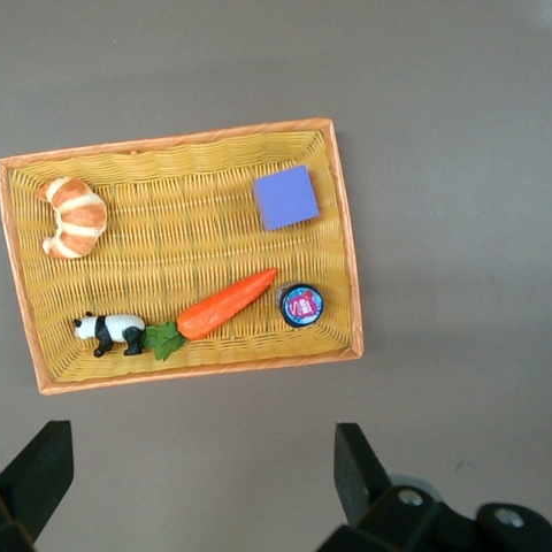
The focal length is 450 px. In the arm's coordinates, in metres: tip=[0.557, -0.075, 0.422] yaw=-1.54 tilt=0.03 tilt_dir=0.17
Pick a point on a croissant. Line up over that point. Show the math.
Croissant: pixel (81, 212)
Going straight down, the gripper lands at: (225, 313)
Error right in the picture: about -0.167 m
Error up in the picture: about 0.125 m
Picture right, in the arm's axes = (cos(yaw), sin(yaw)) = (cos(-1.54), sin(-1.54)) = (0.031, -1.000)
Picture up, in the arm's axes = (-sin(yaw), cos(yaw)) = (1.000, 0.031)
Move = error right * picture right + error up * picture up = -0.167 * (0.031, -1.000) + 0.125 * (1.000, 0.031) = (0.120, 0.171) m
Target = tip + move = (0.557, -0.075) + (0.120, 0.171) = (0.677, 0.096) m
Distance to move = sqrt(0.120^2 + 0.171^2) = 0.209 m
Lined up before moving (within 0.02 m)? 0.209 >= 0.02, so no
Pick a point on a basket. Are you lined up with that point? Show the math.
Basket: pixel (185, 235)
Going straight down, the gripper lands at: (225, 313)
Error right in the picture: about -0.049 m
Error up in the picture: about 0.098 m
Picture right, in the arm's axes = (cos(yaw), sin(yaw)) = (cos(-1.54), sin(-1.54)) = (0.031, -1.000)
Picture up, in the arm's axes = (-sin(yaw), cos(yaw)) = (1.000, 0.031)
Move = error right * picture right + error up * picture up = -0.049 * (0.031, -1.000) + 0.098 * (1.000, 0.031) = (0.096, 0.052) m
Target = tip + move = (0.557, -0.075) + (0.096, 0.052) = (0.653, -0.023) m
Distance to move = sqrt(0.096^2 + 0.052^2) = 0.109 m
Lined up (within 0.02 m)? 0.109 >= 0.02, so no
